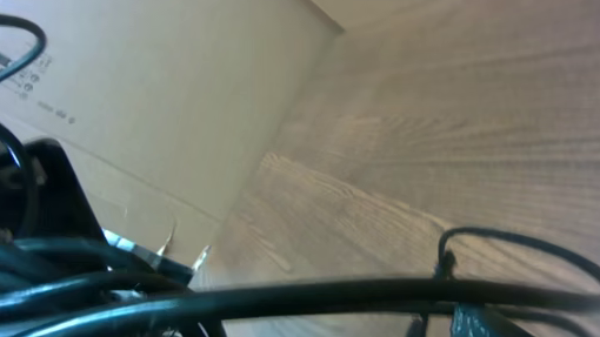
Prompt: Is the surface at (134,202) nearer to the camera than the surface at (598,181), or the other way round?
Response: surface at (598,181)

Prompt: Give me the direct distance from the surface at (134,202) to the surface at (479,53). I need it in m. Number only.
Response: 0.848

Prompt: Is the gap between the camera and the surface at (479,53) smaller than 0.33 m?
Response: No

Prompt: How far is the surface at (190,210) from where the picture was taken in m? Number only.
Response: 1.022

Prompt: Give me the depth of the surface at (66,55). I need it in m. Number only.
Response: 0.883

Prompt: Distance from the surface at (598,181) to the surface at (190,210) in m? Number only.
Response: 0.907

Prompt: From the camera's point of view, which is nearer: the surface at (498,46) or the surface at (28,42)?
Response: surface at (498,46)

